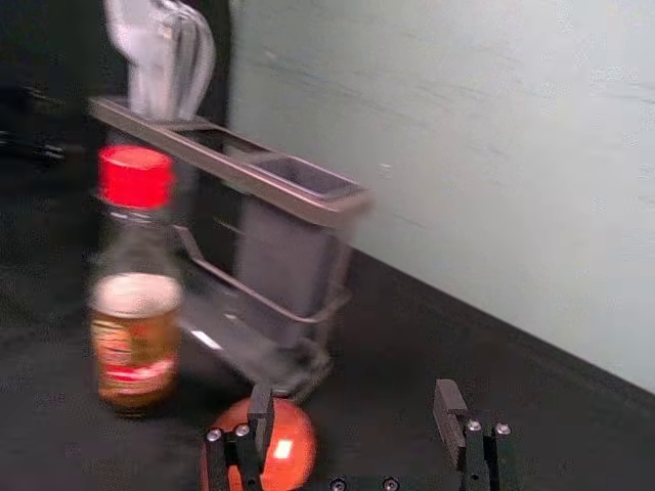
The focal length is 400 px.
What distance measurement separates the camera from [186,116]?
1.043 ft

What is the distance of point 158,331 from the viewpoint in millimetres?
232

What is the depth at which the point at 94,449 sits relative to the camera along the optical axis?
240 mm

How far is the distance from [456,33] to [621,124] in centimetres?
29.8

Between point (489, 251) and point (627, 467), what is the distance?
19.02 inches

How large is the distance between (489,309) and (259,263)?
2.174ft

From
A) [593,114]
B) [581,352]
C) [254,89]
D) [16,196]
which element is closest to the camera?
[16,196]

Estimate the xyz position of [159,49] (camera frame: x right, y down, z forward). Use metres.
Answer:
(-0.126, -0.148, 0.301)

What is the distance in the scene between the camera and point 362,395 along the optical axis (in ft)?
1.073

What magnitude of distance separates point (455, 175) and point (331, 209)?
59.9 centimetres

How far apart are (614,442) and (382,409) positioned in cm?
21.2

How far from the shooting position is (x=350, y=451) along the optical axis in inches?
10.99

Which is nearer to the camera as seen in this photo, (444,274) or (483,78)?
(483,78)

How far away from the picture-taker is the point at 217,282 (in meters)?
0.387

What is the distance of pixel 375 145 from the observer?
32.53 inches

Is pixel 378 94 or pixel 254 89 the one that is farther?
pixel 254 89

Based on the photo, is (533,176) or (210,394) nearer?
(210,394)

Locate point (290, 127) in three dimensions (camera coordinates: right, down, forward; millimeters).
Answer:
(-84, -272, 918)

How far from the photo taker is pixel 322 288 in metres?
0.284

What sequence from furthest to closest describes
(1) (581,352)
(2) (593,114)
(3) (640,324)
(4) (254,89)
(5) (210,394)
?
(4) (254,89), (1) (581,352), (3) (640,324), (2) (593,114), (5) (210,394)

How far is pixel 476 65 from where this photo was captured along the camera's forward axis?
68.5 centimetres

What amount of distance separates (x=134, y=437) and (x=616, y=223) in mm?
732

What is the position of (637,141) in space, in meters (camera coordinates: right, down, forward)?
(0.470, -0.159, 0.605)
